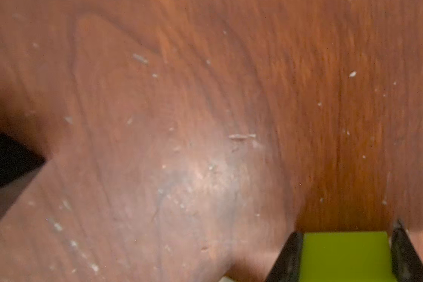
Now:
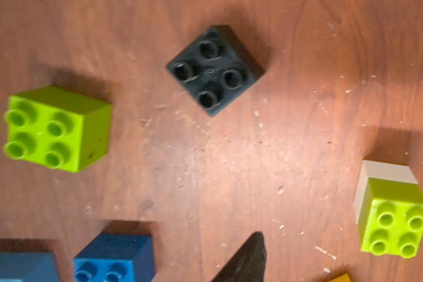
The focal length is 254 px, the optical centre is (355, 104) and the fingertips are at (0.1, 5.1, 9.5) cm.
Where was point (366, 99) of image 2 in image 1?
[249, 173]
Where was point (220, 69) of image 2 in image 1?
out of view
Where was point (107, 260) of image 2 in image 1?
out of view
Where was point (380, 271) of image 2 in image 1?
out of view
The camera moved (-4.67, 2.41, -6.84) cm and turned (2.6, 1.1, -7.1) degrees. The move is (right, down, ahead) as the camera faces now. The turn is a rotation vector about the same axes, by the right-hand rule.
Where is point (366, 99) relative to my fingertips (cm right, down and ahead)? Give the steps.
Match in image 1: (249, 173)
Lens distortion: small
Without the rotation = (249, 173) rotated by (-2.6, -1.1, 7.1) degrees = (233, 172)
Disparity in x = 233 − 366 = -133 px
Pixels from centre = 233 − 355 = -122 px
Depth = (focal length × move right − pixels from centre × move ahead) ÷ disparity = (254 × (-4.67) − (-122) × (-6.84)) ÷ (-133) = (-1186.18 − 834.48) ÷ (-133) = -2020.66 ÷ (-133) = 15.2 cm
Right of the camera = (x − centre x) × depth ÷ focal length = (366 − 355) × 15.2 ÷ 254 = 0.7 cm
Down from the camera = (y − centre y) × depth ÷ focal length = (99 − 104) × 15.2 ÷ 254 = -0.3 cm
Offset = (right, down, depth) − fingertips = (0.7, -0.3, 15.2) − (0.1, 5.1, 9.5) = (0.6, -5.4, 5.7) cm
Between the fingers? no
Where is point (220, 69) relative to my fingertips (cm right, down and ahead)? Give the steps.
Match in image 1: out of view, so can't triangulate
Estimated depth ≈ 12.5 cm
Right of the camera = (x − centre x) × depth ÷ focal length = (220 − 355) × 12.5 ÷ 254 = -6.6 cm
Down from the camera = (y − centre y) × depth ÷ focal length = (69 − 104) × 12.5 ÷ 254 = -1.7 cm
Offset = (right, down, depth) − fingertips = (-6.6, -1.7, 12.5) − (0.1, 5.1, 9.5) = (-6.7, -6.8, 3.0) cm
Between the fingers? no
